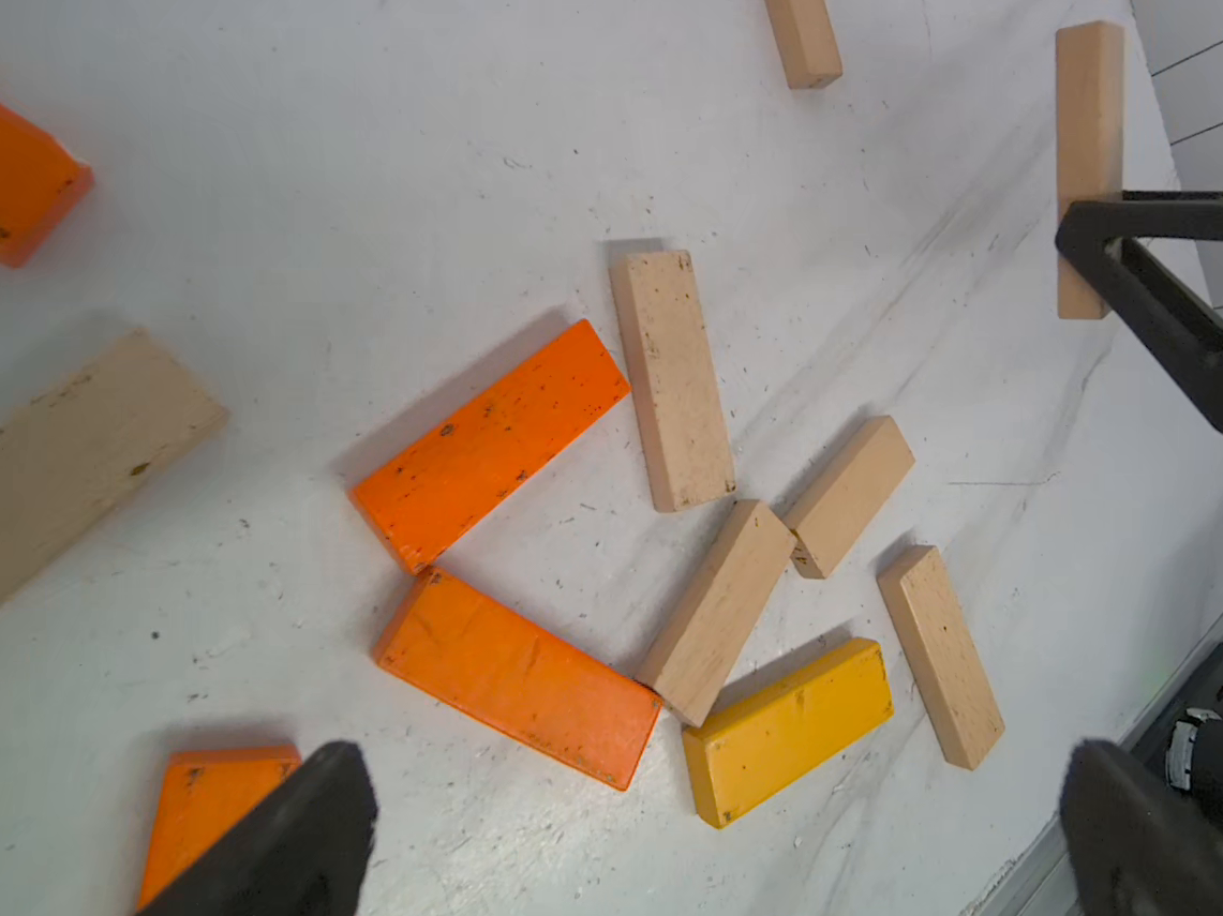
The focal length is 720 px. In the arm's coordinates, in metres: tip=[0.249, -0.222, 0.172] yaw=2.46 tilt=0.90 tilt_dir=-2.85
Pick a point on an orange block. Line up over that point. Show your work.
Orange block: at (475, 654)
Spot straight below the gripper: (416, 657)
Offset right in the picture ~ 0.017 m
Offset up in the picture ~ 0.000 m
Picture right, in the arm's axes = (cos(yaw), sin(yaw)) = (cos(2.46), sin(2.46)) = (-0.777, 0.630)
Picture up, in the arm's axes = (-sin(yaw), cos(yaw)) = (-0.630, -0.777)
Move = offset right * picture right + offset up * picture up = 0.017 * (-0.777, 0.630) + 0.000 * (-0.630, -0.777) = (-0.013, 0.011) m
New position = tip + move = (0.249, -0.222) + (-0.013, 0.011) = (0.236, -0.211) m
Distance to move = sqrt((-0.013)**2 + 0.011**2) = 0.017 m
Lined up already (within 0.02 m)? 0.017 < 0.02, so yes
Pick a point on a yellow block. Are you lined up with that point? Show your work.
Yellow block: at (761, 744)
Spot straight below the gripper: (416, 657)
Offset right in the picture ~ 0.123 m
Offset up in the picture ~ -0.038 m
Picture right, in the arm's axes = (cos(yaw), sin(yaw)) = (cos(2.46), sin(2.46)) = (-0.777, 0.630)
Picture up, in the arm's axes = (-sin(yaw), cos(yaw)) = (-0.630, -0.777)
Move = offset right * picture right + offset up * picture up = 0.123 * (-0.777, 0.630) + (-0.038) * (-0.630, -0.777) = (-0.072, 0.107) m
New position = tip + move = (0.249, -0.222) + (-0.072, 0.107) = (0.177, -0.115) m
Distance to move = sqrt((-0.072)**2 + 0.107**2) = 0.129 m
Lined up (within 0.02 m)? 0.129 >= 0.02, so no
